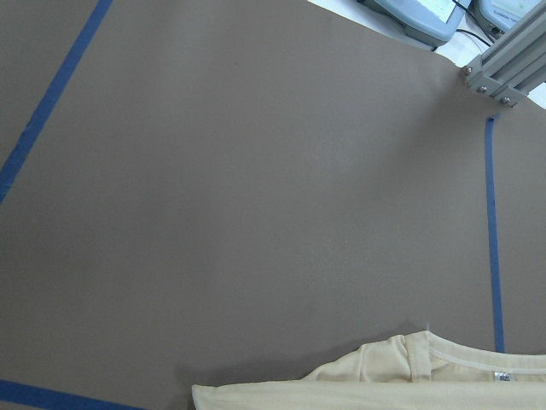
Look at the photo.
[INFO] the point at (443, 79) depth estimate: 43.9 centimeters
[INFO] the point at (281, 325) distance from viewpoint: 28.2 centimeters
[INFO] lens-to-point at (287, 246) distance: 30.6 centimeters
